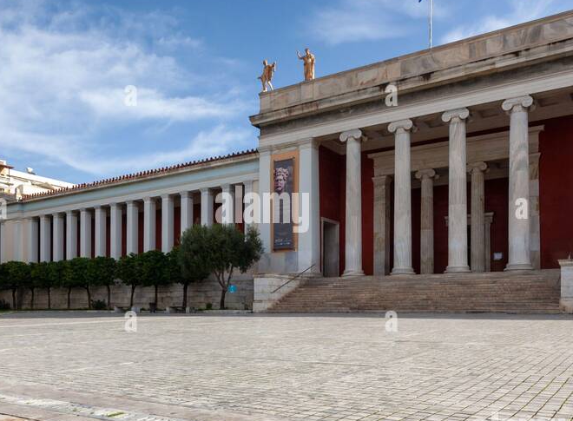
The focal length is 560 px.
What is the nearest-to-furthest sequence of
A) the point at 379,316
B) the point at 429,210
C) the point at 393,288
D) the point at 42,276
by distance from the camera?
the point at 379,316, the point at 393,288, the point at 429,210, the point at 42,276

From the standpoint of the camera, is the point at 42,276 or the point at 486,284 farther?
the point at 42,276

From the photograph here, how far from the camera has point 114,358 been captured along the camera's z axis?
28.9 feet

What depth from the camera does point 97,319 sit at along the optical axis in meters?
23.8

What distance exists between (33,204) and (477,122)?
39.8 metres

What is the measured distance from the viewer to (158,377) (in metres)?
6.85

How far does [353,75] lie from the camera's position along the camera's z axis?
3351 centimetres

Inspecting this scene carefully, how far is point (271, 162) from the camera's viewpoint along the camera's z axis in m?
35.6

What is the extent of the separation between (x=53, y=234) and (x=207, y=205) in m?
19.1

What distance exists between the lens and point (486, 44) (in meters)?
29.4

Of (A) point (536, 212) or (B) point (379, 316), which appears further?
(A) point (536, 212)

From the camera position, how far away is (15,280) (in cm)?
4569

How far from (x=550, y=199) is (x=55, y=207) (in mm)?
40579

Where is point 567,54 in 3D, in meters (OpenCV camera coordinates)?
(12.93, -7.15, 26.95)

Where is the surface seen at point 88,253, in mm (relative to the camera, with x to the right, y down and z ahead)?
(-17519, 3851, 48273)

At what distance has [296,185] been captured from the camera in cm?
3444

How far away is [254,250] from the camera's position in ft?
110

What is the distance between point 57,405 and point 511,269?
81.5 ft

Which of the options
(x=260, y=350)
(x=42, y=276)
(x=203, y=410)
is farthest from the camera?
(x=42, y=276)

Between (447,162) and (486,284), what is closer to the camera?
(486,284)

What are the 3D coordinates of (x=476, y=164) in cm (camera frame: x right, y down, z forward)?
(1120, -266, 3387)

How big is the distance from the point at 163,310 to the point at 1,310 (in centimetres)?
1644

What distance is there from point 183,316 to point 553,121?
22.6 m
